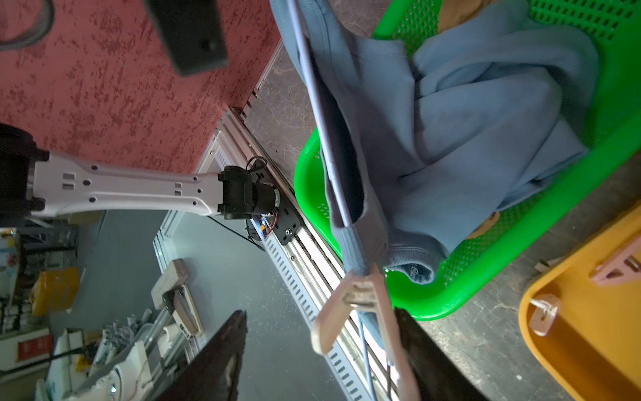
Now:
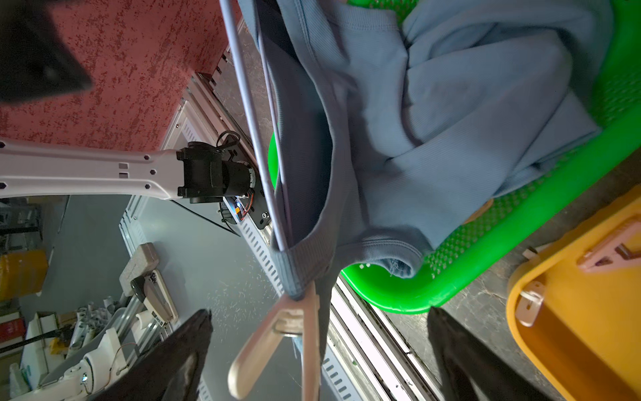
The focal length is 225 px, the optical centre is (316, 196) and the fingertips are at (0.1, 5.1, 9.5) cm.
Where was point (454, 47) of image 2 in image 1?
[458, 82]
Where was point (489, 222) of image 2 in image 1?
[496, 233]
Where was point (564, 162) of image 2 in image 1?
[559, 179]
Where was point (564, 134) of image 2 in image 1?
[557, 154]
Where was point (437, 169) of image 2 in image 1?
[446, 185]
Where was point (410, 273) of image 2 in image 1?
[430, 277]
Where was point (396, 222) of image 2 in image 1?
[411, 233]
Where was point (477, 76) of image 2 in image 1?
[478, 106]
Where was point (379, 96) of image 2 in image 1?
[393, 121]
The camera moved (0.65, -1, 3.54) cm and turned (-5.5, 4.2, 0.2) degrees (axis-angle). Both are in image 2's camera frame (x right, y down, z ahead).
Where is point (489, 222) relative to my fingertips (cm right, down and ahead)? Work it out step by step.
Same point in image 1: (496, 233)
Lens distortion: small
Corrected for the turn = (496, 233) rotated by (5.5, -4.2, -0.2) degrees = (469, 209)
Disparity in x = 469 - 489 = -20 px
Pixels from centre = 469 - 316 = 153 px
Depth = (focal length · move right - pixels from centre · move ahead) / disparity = (225 · 0.65 - 153 · 3.54) / (-20) = (146.25 - 541.62) / (-20) = -395.37 / (-20) = 19.8 cm
Right of the camera = (x - centre x) · depth / focal length = (489 - 316) · 19.8 / 225 = 15.2 cm
Down from the camera = (y - centre y) · depth / focal length = (222 - 196) · 19.8 / 225 = 2.3 cm
From the fingertips = (right, down, depth) - fingertips = (15.2, 2.3, 19.8) - (0.1, 5.1, 9.5) = (15.1, -2.8, 10.3) cm
Between the fingers? no
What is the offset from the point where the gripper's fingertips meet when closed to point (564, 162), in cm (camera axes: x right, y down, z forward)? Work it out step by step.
Same point in image 1: (559, 179)
Lens distortion: small
Corrected for the turn = (559, 179) rotated by (5.5, -4.2, -0.2) degrees = (528, 158)
Disparity in x = 528 - 564 = -36 px
Pixels from centre = 528 - 316 = 212 px
Depth = (focal length · move right - pixels from centre · move ahead) / disparity = (225 · 0.65 - 212 · 3.54) / (-36) = (146.25 - 750.48) / (-36) = -604.23 / (-36) = 16.8 cm
Right of the camera ≈ 18.6 cm
Down from the camera ≈ -2.3 cm
From the fingertips = (right, down, depth) - fingertips = (18.6, -2.3, 16.8) - (0.1, 5.1, 9.5) = (18.5, -7.4, 7.3) cm
Between the fingers? no
